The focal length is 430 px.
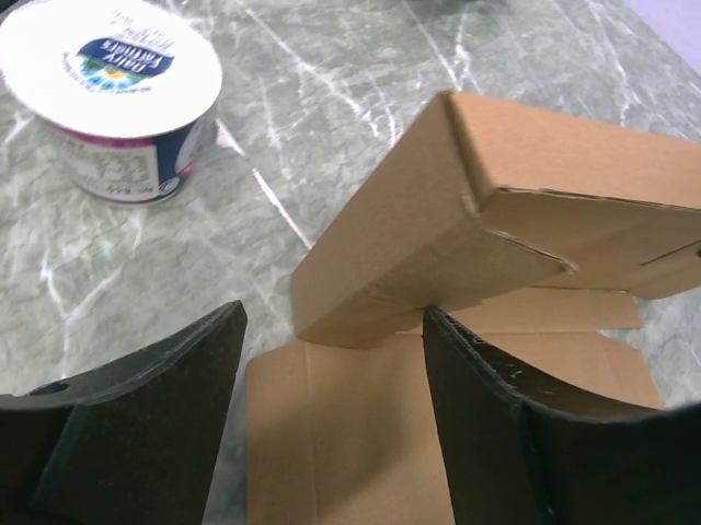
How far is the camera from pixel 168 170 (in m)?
0.18

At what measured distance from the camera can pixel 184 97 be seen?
158 mm

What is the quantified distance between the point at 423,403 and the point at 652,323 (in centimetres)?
19.3

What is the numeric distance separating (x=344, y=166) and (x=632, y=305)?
0.22 m

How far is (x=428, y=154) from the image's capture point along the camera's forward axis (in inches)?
4.10

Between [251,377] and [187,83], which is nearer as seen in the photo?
[187,83]

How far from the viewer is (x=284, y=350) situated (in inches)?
7.71

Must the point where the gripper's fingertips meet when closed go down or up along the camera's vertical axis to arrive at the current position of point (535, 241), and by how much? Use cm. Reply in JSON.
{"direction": "up", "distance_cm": 2.4}

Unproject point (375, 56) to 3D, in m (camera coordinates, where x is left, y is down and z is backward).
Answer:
(-0.019, -0.156, -0.317)

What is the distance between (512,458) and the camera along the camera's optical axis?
70 mm

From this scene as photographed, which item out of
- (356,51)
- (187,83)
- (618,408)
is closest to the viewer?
(618,408)

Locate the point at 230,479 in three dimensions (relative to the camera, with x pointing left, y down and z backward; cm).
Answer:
(4.6, 8.4, -16.6)

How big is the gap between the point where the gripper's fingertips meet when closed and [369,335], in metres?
0.04

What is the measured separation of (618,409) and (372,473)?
0.464 ft

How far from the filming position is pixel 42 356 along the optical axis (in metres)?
0.16

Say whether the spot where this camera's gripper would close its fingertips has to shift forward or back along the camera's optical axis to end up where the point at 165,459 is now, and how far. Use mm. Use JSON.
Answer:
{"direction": "back", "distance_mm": 59}

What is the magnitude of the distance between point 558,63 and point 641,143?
359mm

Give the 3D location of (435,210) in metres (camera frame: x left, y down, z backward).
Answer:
(-0.021, -0.013, -0.102)

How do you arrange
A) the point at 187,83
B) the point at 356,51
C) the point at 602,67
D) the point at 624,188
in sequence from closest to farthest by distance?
the point at 624,188
the point at 187,83
the point at 356,51
the point at 602,67

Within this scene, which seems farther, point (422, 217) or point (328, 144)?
point (328, 144)

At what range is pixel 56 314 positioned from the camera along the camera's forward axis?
171 mm

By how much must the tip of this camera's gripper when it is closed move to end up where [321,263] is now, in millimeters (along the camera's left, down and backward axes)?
(5, -19, -19)

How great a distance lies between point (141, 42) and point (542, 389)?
182 mm

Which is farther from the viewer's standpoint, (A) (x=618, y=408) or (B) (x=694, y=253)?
(B) (x=694, y=253)

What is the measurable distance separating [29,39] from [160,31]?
4.5 cm

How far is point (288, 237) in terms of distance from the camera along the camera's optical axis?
22.3 centimetres

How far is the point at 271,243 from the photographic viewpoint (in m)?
0.22
